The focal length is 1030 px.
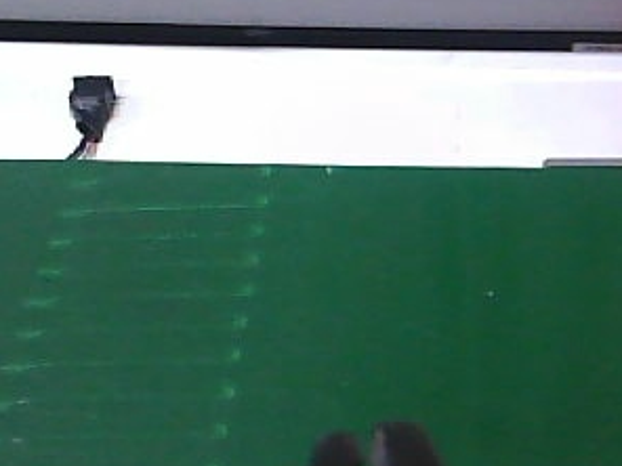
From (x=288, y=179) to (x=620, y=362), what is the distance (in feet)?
0.476

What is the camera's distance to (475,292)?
358mm

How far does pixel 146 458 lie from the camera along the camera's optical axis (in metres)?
0.323

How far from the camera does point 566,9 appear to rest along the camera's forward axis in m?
0.555

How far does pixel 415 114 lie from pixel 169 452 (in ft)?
0.879

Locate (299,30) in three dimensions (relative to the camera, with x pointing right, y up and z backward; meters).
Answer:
(-0.007, 0.117, -0.599)

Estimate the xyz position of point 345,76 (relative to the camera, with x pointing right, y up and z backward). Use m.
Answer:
(0.019, 0.085, -0.564)

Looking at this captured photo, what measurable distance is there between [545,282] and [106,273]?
0.157 metres

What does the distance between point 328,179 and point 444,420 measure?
0.388 ft

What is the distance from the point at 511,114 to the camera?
53.1 cm

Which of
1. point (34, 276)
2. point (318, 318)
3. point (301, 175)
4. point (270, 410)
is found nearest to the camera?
point (270, 410)

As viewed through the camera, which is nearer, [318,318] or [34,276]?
[318,318]

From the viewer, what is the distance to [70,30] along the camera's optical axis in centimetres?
60.7

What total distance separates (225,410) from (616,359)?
5.04 inches

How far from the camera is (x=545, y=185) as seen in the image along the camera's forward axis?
392 mm

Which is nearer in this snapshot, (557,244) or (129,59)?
(557,244)

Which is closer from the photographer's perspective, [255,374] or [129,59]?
[255,374]

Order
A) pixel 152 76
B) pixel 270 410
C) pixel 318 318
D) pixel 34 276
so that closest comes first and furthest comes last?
1. pixel 270 410
2. pixel 318 318
3. pixel 34 276
4. pixel 152 76

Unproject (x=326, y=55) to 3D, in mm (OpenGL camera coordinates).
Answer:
(9, 99, -577)

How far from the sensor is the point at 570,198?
0.387 meters

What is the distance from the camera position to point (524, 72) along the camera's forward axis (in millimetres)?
554

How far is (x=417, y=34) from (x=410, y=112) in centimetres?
7.1

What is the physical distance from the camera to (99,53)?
594 millimetres
